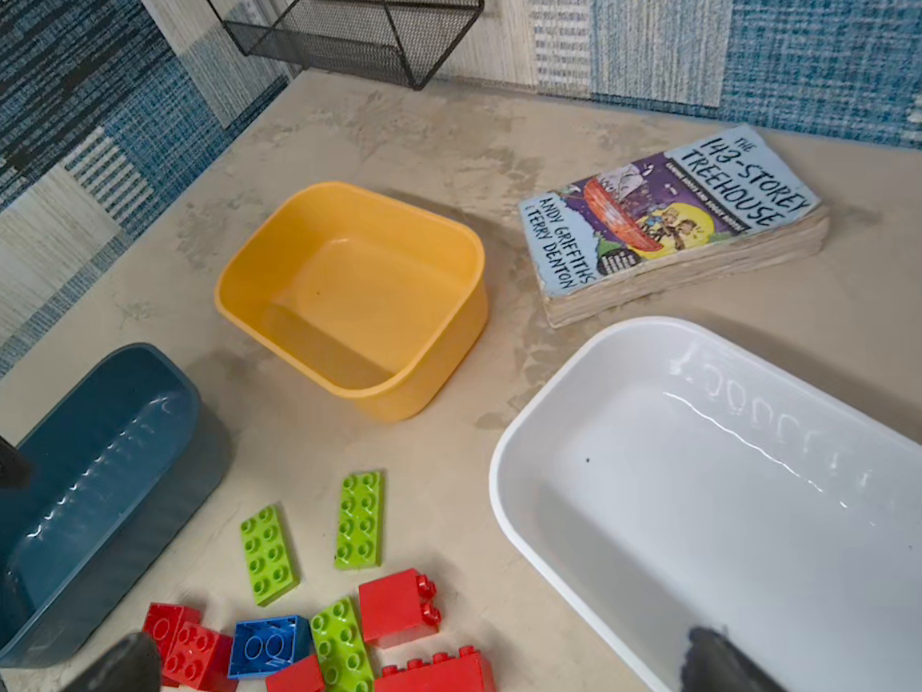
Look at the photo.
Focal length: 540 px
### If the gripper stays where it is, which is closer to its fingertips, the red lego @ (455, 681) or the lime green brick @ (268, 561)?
red lego

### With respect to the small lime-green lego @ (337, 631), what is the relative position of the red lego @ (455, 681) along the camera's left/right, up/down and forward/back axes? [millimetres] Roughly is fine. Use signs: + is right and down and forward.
[75, 0, -56]

